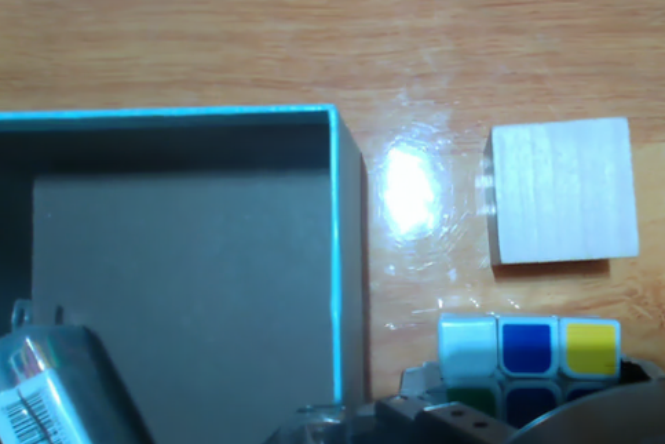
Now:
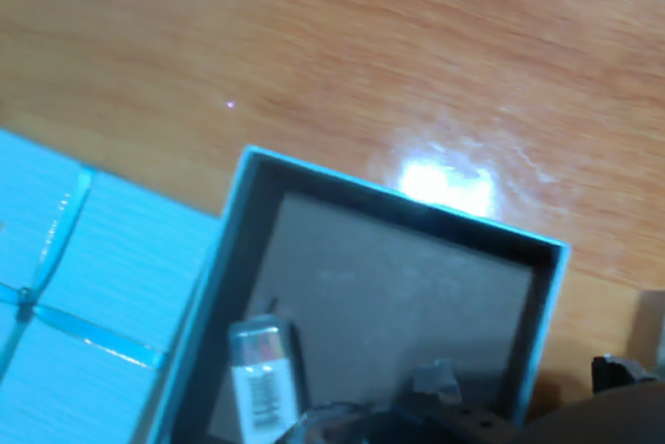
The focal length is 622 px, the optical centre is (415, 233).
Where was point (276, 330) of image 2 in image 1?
[29, 339]
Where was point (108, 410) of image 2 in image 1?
out of view
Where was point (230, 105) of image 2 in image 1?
out of view
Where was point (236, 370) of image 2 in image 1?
out of view
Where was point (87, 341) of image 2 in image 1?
out of view
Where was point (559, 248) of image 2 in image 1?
[326, 114]
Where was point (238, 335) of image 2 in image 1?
out of view
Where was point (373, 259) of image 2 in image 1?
[164, 221]
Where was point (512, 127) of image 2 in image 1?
[279, 14]
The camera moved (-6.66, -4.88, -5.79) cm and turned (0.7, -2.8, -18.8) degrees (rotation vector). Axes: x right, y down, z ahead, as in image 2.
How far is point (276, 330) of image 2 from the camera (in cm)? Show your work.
Same point in image 1: (29, 339)
Lens distortion: small
Corrected for the turn = (29, 339) rotated by (-0.7, 2.8, 18.8) degrees = (55, 222)
Shift in x = 55 - 276 = -221 px
Pixels from centre = 55 - 415 = -360 px
Depth = (focal length * move right - pixels from centre * move ahead) / shift = (622 * (-6.66) - (-360) * (-5.79)) / (-221) = (-4142.52 - 2084.4) / (-221) = -6226.92 / (-221) = 28.2 cm
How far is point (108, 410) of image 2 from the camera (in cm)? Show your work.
Same point in image 1: out of view, so can't triangulate
Estimated depth ≈ 30.2 cm
